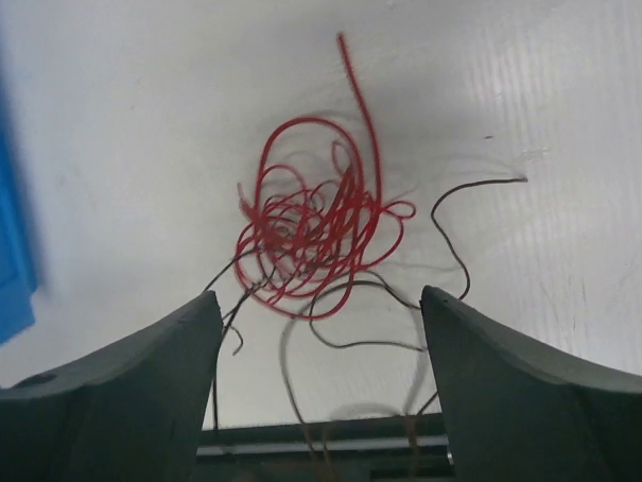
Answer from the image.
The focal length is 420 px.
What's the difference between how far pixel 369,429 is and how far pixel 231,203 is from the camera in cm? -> Pixel 369,429 is 4.3 centimetres farther back.
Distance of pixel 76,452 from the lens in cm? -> About 6.4 centimetres.
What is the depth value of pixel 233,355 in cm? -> 31.8 centimetres.
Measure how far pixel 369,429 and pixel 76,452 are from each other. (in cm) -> Just about 28.3 centimetres.
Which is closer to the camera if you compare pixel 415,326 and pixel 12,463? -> Pixel 12,463.
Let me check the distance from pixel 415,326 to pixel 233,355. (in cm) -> Just about 14.1 centimetres.
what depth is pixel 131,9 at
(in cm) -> 24.0 centimetres, roughly.
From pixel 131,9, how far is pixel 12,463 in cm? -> Close to 25.7 centimetres.
